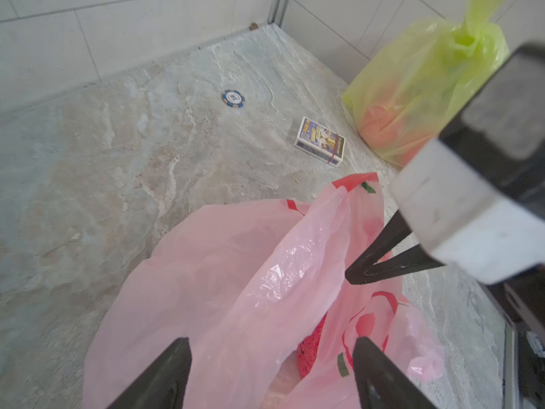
To be level with the yellow bag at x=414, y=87, the gripper must still advance 0.355 m.
The left/right gap between the gripper fingers and the poker chip measures 0.074 m left.
I need to move sideways to line up with the yellow bag, and the move is 0.227 m right.
